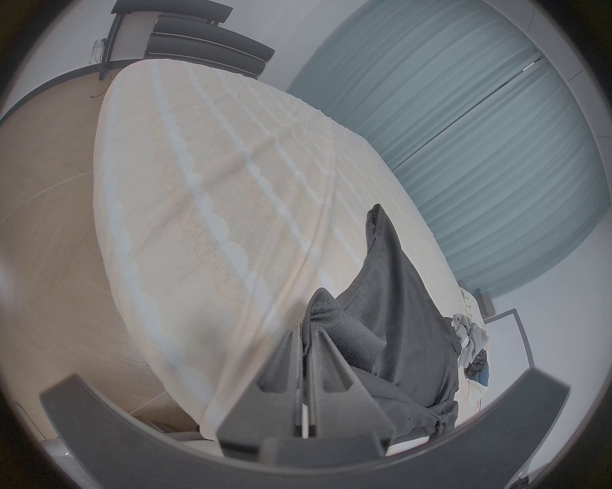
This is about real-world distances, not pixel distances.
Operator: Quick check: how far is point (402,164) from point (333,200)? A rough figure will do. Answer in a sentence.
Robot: The direct distance between point (402,164) and point (333,200) works out to 1457 mm.
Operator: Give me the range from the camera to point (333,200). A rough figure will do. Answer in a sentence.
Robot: From where the picture was taken, point (333,200) is about 256 mm away.
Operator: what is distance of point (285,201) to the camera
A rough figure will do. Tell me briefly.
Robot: From the lens, point (285,201) is about 190 mm away.
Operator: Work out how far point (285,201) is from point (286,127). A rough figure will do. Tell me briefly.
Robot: Point (285,201) and point (286,127) are 214 mm apart.
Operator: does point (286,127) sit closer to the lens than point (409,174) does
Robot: yes
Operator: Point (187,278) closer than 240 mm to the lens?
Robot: yes
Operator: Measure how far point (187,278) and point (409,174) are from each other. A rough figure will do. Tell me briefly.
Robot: From point (187,278) to point (409,174) it is 1675 mm.
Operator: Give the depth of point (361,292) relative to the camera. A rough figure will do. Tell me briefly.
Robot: The scene depth at point (361,292) is 178 mm.
